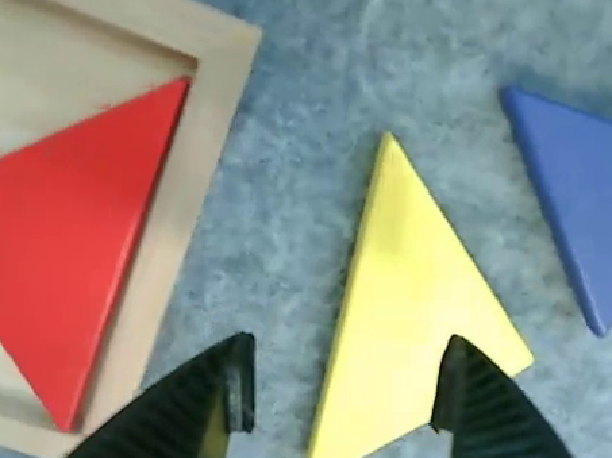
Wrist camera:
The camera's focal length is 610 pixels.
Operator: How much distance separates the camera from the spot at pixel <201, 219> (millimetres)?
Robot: Depth: 148 millimetres.
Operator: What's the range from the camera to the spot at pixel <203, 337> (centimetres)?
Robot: It's about 15.8 centimetres away.
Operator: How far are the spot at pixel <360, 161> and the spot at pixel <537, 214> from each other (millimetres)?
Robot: Close to 45 millimetres.
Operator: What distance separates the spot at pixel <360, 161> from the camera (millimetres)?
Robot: It's about 144 millimetres away.
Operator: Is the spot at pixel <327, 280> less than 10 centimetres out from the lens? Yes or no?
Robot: No.
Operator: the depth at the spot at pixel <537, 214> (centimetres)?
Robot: 14.9 centimetres, roughly.
